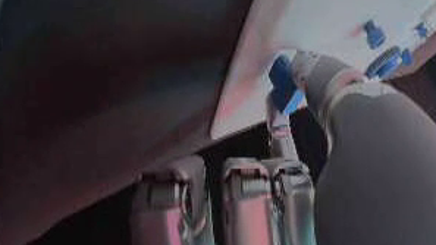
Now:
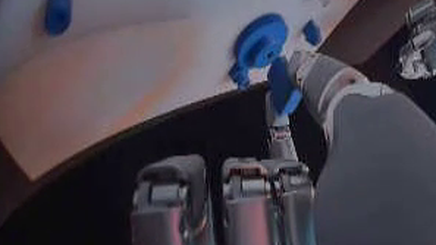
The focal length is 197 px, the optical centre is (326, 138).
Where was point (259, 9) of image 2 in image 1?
[393, 42]
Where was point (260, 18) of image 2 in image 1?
[391, 47]
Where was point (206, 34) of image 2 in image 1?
[369, 54]
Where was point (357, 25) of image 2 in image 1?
[424, 48]
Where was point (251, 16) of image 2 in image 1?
[389, 46]
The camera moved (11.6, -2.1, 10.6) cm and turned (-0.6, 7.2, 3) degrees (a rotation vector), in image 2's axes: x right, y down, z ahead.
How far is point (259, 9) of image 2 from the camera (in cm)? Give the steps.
Match in image 1: (393, 42)
Lens distortion: too large to triangulate
Depth ≈ 15.8 cm
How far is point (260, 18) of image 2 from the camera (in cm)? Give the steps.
Match in image 1: (391, 47)
Lens distortion: too large to triangulate
Depth ≈ 16.7 cm
